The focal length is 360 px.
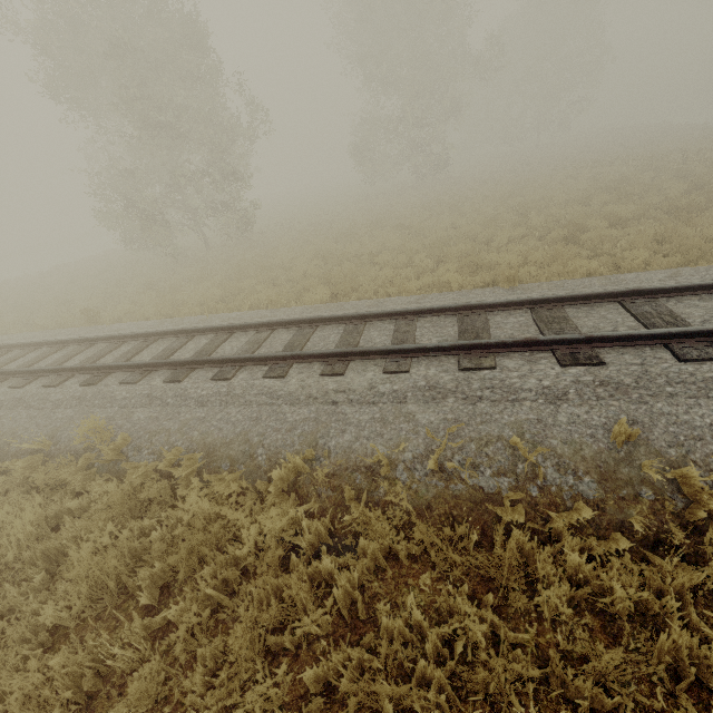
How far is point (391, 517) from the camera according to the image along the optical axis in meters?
3.94

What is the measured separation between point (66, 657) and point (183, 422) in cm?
299

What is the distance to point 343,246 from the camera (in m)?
16.6

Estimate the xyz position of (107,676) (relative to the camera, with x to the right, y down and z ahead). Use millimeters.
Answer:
(-2361, 3037, 3381)

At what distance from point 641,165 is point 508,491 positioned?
23.9 meters

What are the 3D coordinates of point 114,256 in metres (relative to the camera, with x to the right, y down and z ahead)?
(-17.91, -7.37, 26.34)

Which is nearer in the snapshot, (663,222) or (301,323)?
(301,323)

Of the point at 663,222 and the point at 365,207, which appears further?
the point at 365,207

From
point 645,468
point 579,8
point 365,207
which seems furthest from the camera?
point 579,8

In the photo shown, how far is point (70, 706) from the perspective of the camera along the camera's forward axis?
3.02 meters

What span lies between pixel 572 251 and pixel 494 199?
414 inches

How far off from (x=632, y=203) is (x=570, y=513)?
1354 cm

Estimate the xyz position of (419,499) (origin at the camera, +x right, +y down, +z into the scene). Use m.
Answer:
(0.73, 1.67, 4.16)

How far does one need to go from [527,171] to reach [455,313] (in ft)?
78.9

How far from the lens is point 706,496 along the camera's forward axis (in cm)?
342

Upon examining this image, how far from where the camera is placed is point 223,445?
5.25 m

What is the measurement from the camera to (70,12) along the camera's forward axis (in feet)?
46.9

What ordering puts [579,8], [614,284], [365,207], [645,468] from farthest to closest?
[579,8], [365,207], [614,284], [645,468]

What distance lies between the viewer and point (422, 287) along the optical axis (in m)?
9.96

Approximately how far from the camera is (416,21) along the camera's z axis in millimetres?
24766

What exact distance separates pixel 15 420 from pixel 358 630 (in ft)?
25.6

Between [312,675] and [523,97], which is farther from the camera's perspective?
[523,97]

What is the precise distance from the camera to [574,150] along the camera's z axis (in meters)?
31.0
